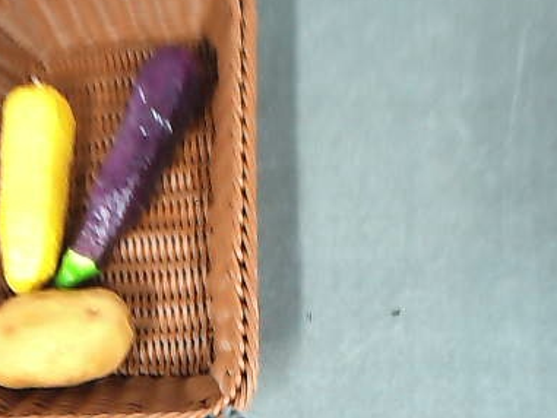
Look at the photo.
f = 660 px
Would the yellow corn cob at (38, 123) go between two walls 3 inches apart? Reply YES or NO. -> YES
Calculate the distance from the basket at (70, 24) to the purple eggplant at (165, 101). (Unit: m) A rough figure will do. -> 0.10
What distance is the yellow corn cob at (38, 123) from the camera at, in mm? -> 397
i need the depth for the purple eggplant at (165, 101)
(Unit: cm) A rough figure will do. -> 39
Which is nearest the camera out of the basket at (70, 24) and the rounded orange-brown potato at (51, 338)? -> rounded orange-brown potato
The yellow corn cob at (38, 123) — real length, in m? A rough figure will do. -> 0.13
